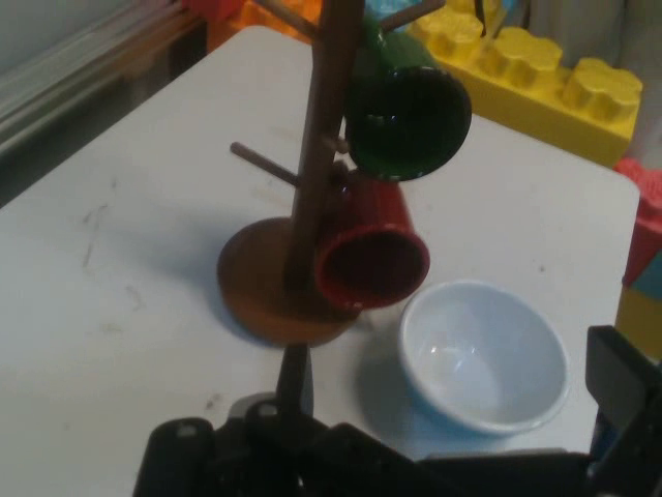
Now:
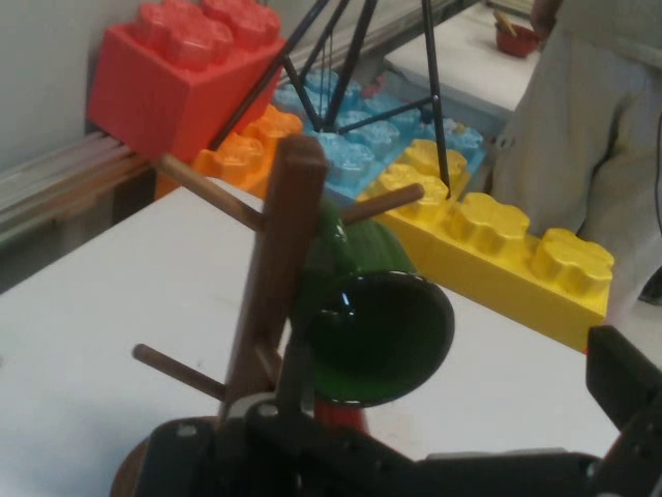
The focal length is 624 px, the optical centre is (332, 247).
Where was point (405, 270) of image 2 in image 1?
[434, 66]
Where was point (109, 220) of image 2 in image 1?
[168, 76]
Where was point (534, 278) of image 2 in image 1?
[564, 107]
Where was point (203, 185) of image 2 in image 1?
[276, 7]
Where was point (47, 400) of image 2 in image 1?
[156, 209]
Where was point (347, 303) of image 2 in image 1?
[388, 109]
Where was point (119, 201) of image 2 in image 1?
[174, 59]
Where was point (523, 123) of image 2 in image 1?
out of view
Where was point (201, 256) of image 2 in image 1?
[259, 96]
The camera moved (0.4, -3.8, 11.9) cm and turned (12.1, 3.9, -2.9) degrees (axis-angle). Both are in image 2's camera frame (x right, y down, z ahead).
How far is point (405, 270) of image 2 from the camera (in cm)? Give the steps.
In image 1: (434, 66)
Lens distortion: small
Without the rotation = (434, 66) rotated by (-12.1, -3.9, 2.9) degrees = (393, 208)
Disparity in y = 208 − 270 = -62 px
Pixels from centre = 208 − 247 = -39 px
Depth = (focal length × move down − pixels from centre × move ahead) / disparity = (624 × (-3.8) − (-39) × 11.9) / (-62) = (-2371.2 − (-464.1)) / (-62) = -1907.1 / (-62) = 30.8 cm
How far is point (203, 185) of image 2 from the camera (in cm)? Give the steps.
In image 1: (276, 7)
Lens distortion: small
Without the rotation = (276, 7) rotated by (-12.1, -3.9, 2.9) degrees = (246, 144)
Disparity in x = 246 − 203 = 43 px
Pixels from centre = 246 − 332 = -86 px
Depth = (focal length × move right − pixels from centre × move ahead) / disparity = (624 × 0.4 − (-86) × 11.9) / 43 = (249.6 − (-1023.4)) / 43 = 1273 / 43 = 29.6 cm
